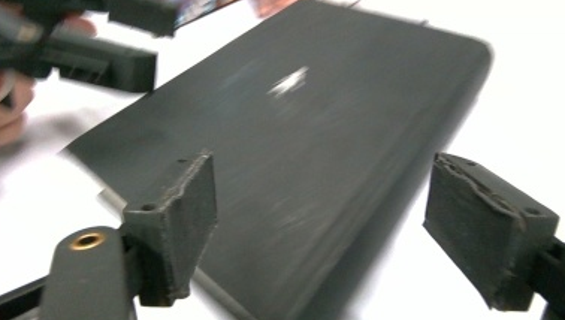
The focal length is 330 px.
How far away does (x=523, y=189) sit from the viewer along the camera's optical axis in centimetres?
16.4

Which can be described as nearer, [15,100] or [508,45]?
[15,100]

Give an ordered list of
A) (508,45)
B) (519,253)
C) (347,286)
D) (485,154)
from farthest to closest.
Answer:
(508,45) > (485,154) > (347,286) > (519,253)

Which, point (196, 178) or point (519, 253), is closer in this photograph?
point (519, 253)

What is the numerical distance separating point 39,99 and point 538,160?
35.4 centimetres

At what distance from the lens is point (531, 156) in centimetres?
17.7

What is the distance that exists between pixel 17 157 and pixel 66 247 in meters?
0.210

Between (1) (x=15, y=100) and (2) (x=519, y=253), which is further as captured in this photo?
(1) (x=15, y=100)

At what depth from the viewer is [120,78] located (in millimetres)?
164

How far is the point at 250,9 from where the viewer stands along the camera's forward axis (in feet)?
1.132

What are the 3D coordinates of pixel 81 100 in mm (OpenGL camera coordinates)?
(-158, 47, -260)

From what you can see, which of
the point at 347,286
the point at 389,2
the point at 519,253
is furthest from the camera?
the point at 389,2

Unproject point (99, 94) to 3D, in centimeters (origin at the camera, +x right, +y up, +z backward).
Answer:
(-14.6, 5.2, -26.3)

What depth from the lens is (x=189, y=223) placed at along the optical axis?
0.078 meters

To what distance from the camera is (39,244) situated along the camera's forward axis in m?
0.173

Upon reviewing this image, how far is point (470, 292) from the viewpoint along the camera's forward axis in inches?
5.26

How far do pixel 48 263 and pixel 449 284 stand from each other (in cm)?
19.0

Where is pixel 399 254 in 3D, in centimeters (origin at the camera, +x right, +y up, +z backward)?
(5.5, -4.4, -14.9)

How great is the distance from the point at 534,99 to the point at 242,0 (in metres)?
0.295

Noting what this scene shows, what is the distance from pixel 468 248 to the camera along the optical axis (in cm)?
7.6

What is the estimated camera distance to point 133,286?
6.5 cm

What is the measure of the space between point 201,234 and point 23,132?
230 mm

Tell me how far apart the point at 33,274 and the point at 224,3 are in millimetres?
303
